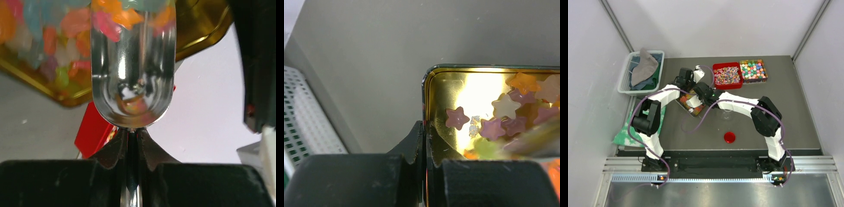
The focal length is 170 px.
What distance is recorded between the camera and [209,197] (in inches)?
1.16

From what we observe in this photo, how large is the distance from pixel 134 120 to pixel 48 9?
0.113 m

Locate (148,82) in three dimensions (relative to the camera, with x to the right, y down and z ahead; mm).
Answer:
(8, -16, 121)

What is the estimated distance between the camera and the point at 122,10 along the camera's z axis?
108 millimetres

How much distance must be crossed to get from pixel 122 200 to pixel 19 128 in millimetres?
199

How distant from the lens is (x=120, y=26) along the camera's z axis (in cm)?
11.2

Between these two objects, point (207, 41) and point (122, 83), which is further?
point (207, 41)

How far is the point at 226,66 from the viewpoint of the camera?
426 millimetres

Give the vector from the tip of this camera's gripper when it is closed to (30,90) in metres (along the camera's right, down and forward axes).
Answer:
(-0.111, -0.036, 0.030)

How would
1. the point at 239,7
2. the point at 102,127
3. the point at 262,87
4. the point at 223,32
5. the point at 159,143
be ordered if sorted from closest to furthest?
the point at 262,87
the point at 239,7
the point at 223,32
the point at 102,127
the point at 159,143

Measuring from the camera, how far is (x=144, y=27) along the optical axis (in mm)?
111

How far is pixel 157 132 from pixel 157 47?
1.597 feet

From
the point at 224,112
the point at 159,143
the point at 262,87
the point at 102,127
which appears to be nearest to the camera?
the point at 262,87

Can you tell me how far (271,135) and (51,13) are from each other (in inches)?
7.11

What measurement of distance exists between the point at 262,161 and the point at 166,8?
124mm

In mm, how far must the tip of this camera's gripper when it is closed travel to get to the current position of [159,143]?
457

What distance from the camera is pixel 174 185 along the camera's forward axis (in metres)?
0.031

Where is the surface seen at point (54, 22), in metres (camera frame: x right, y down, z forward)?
(-0.072, -0.071, 0.144)

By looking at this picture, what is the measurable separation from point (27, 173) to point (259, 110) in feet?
0.359

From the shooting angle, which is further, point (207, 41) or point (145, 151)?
point (207, 41)

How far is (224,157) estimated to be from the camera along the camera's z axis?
1.550ft

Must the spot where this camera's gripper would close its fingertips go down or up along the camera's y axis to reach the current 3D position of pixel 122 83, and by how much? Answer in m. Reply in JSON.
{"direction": "up", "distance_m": 0.035}

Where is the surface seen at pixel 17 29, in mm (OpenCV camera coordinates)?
(-94, -58, 130)

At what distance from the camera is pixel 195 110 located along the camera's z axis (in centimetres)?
49.3

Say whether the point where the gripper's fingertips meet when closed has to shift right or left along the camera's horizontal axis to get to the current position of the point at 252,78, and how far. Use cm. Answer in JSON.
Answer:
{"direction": "right", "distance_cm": 7.0}

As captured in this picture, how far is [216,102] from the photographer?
456 millimetres

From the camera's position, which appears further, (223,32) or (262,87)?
(223,32)
